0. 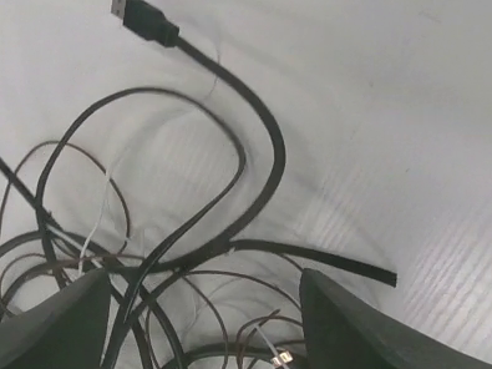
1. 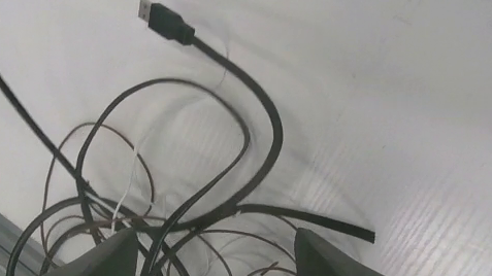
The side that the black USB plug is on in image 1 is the left.
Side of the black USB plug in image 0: left.
